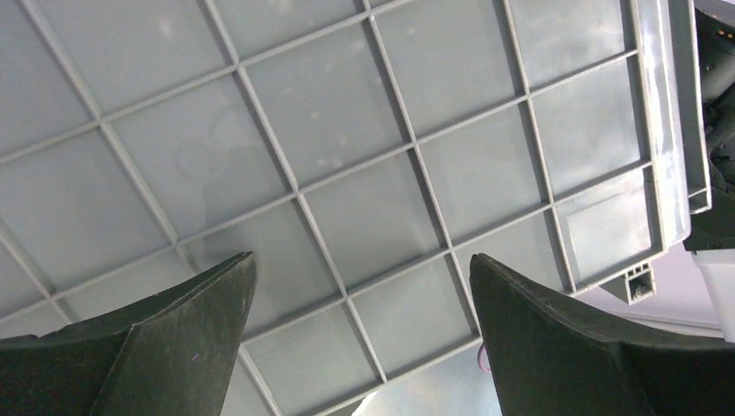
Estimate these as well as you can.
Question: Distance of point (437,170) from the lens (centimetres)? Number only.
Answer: 16.0

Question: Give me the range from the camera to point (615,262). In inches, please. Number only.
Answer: 7.5

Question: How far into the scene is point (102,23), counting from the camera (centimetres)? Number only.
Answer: 12.4

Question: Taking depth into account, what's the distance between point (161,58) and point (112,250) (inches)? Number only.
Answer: 2.9

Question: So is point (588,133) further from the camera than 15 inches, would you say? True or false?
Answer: False.

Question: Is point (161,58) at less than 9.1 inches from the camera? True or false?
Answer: True.

